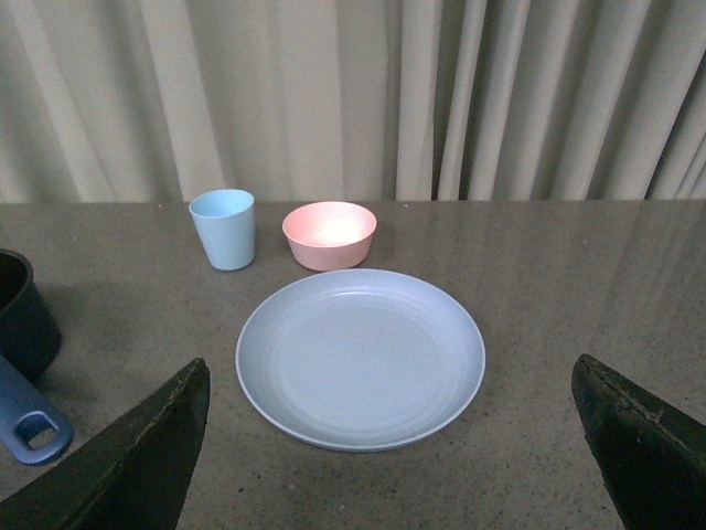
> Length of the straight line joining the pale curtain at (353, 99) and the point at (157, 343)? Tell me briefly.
Roughly 420 millimeters.
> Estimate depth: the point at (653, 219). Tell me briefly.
Approximately 658 millimeters.
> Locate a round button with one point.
I can't find the round button in this picture.
